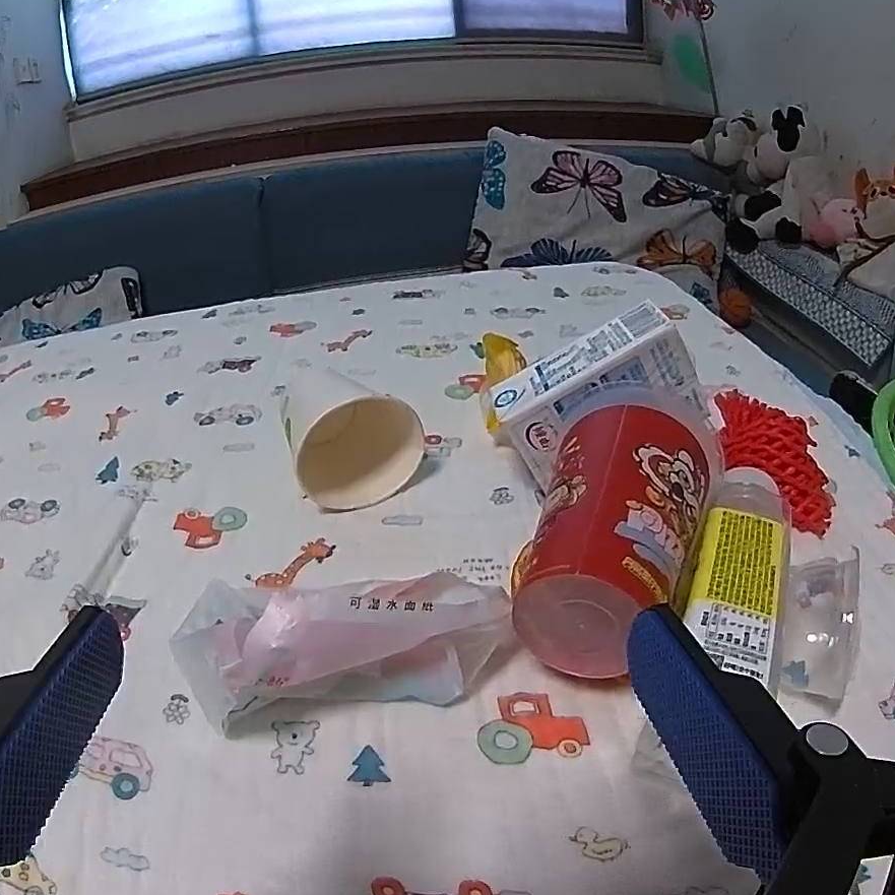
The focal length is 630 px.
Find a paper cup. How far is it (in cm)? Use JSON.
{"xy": [357, 443], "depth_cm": 35.0}
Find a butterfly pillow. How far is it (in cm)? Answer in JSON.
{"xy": [554, 204], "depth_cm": 120.9}
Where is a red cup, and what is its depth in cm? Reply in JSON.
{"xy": [638, 456], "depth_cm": 23.9}
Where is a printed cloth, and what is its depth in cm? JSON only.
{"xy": [373, 883], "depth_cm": 17.9}
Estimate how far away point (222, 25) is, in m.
1.746
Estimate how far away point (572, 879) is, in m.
0.170
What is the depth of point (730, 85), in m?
1.348
